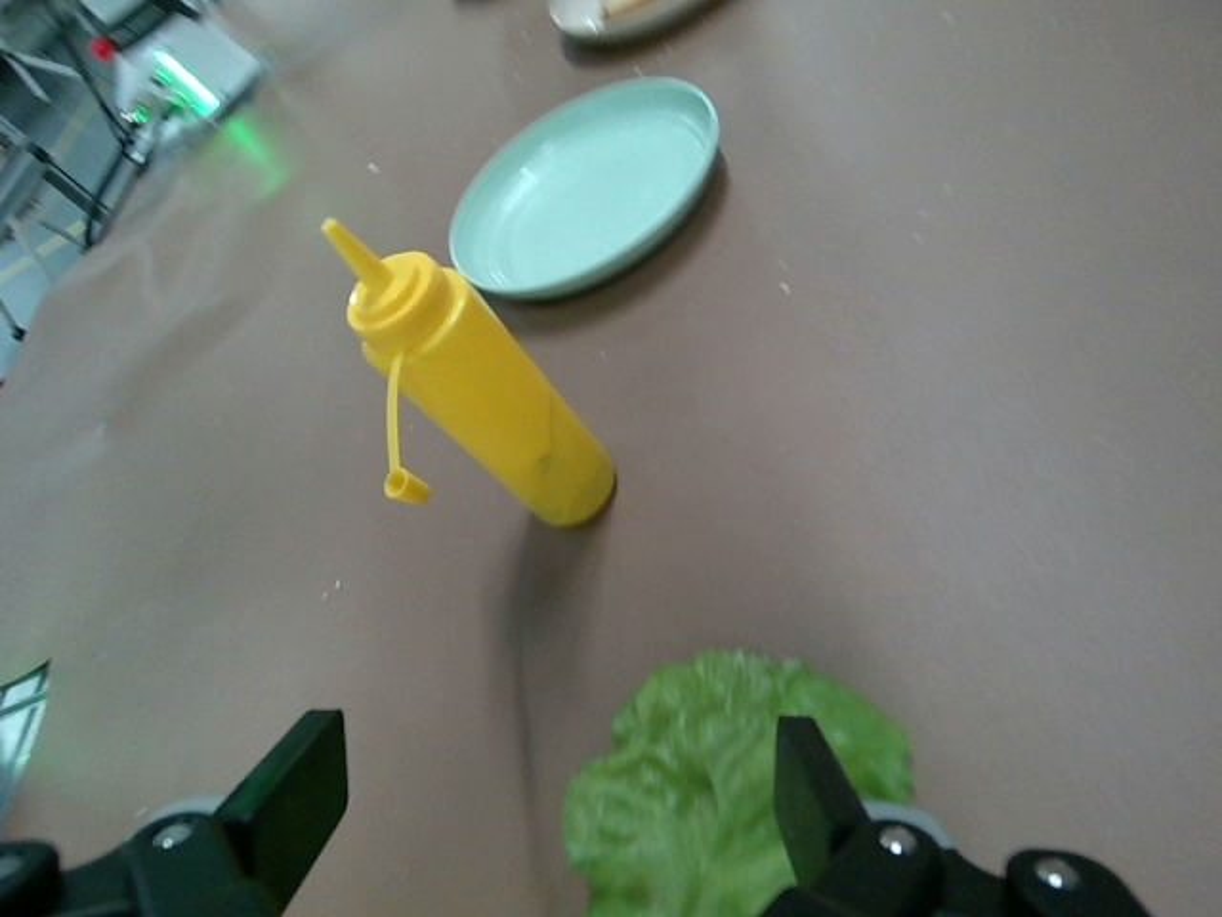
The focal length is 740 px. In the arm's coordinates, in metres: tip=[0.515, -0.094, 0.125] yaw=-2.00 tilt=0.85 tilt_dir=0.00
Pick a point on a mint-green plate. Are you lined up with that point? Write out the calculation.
Mint-green plate: at (604, 176)
Going straight down, the gripper lands at: (730, 820)
Gap right in the image ≈ -0.048 m
Gap up in the image ≈ 0.416 m
Image right, in the arm's axes = (cos(yaw), sin(yaw)) = (cos(-2.00), sin(-2.00)) = (-0.416, -0.909)
Image up, in the arm's axes = (-sin(yaw), cos(yaw)) = (0.909, -0.416)
Move = gap right × image right + gap up × image up = -0.048 × (-0.416, -0.909) + 0.416 × (0.909, -0.416) = (0.398, -0.129) m
Target = tip + move = (0.515, -0.094) + (0.398, -0.129) = (0.913, -0.223) m
Distance to move = √(0.398² + (-0.129)²) = 0.418 m
Lined up (within 0.02 m)? 0.418 ≥ 0.02, so no
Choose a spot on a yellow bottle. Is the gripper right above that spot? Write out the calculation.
Yellow bottle: at (430, 333)
Going straight down, the gripper lands at: (730, 820)
Gap right in the image ≈ -0.058 m
Gap up in the image ≈ 0.147 m
Image right, in the arm's axes = (cos(yaw), sin(yaw)) = (cos(-2.00), sin(-2.00)) = (-0.416, -0.909)
Image up, in the arm's axes = (-sin(yaw), cos(yaw)) = (0.909, -0.416)
Move = gap right × image right + gap up × image up = -0.058 × (-0.416, -0.909) + 0.147 × (0.909, -0.416) = (0.158, -0.008) m
Target = tip + move = (0.515, -0.094) + (0.158, -0.008) = (0.673, -0.102) m
Distance to move = √(0.158² + (-0.008)²) = 0.158 m
Lined up (within 0.02 m)? 0.158 ≥ 0.02, so no
